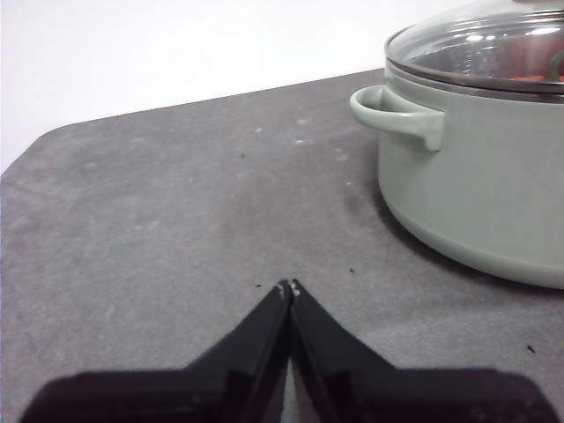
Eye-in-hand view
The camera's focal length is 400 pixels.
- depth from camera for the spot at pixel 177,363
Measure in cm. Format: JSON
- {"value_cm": 26.0}
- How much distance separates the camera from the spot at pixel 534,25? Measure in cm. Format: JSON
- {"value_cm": 35.3}
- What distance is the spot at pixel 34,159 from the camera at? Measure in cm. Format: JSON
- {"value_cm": 60.4}
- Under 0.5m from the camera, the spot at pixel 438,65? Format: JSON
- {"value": true}
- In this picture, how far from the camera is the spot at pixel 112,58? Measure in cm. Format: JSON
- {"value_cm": 69.1}
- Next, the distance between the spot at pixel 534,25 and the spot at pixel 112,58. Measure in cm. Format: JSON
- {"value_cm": 62.8}
